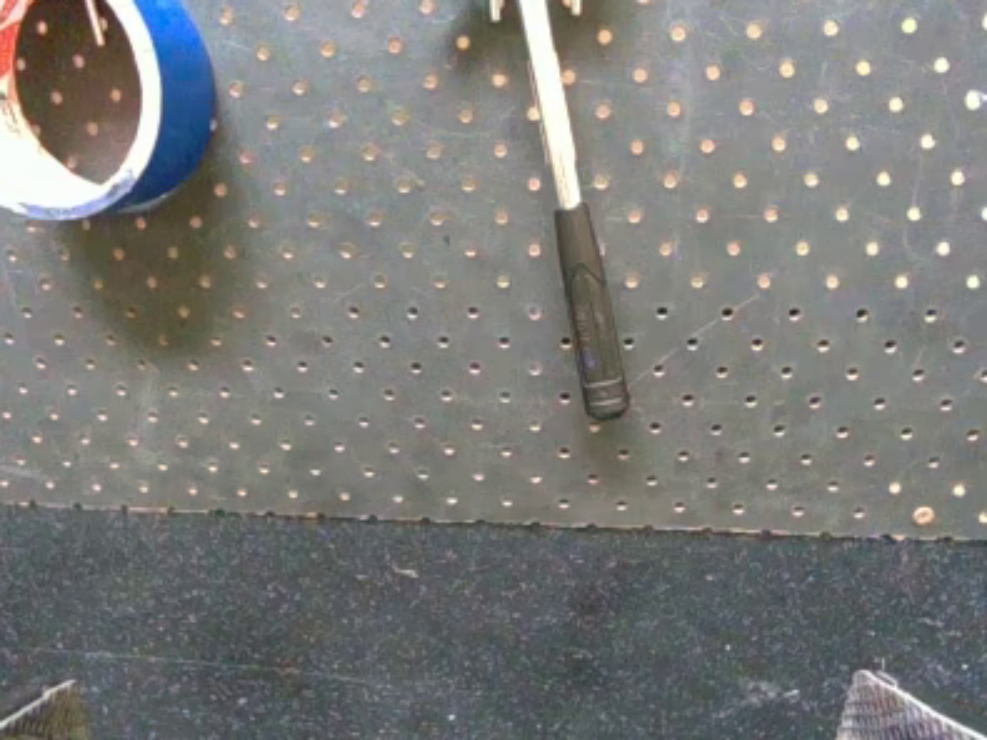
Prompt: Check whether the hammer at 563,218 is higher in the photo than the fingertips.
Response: yes

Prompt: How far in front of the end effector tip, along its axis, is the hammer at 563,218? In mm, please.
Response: 240

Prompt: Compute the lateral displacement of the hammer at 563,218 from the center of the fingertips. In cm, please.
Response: right: 3.2

